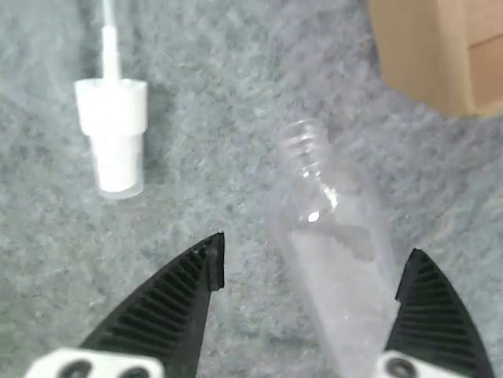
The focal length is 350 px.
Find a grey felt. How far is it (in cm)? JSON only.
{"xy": [234, 68], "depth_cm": 13.5}
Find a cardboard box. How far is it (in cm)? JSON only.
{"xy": [441, 46], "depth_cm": 8.5}
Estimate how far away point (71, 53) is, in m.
0.131
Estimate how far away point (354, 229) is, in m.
0.165
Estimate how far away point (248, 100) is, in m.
0.140
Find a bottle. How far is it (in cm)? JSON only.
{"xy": [328, 228], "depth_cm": 16.4}
